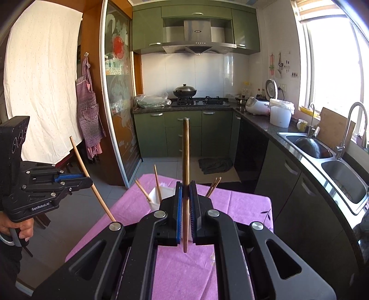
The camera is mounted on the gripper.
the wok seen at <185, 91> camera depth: 1715 millimetres.
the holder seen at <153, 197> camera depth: 344 millimetres.
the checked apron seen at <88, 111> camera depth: 1064 millimetres.
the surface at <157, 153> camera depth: 2018 millimetres.
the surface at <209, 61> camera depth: 1838 millimetres.
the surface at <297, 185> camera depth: 561 millimetres.
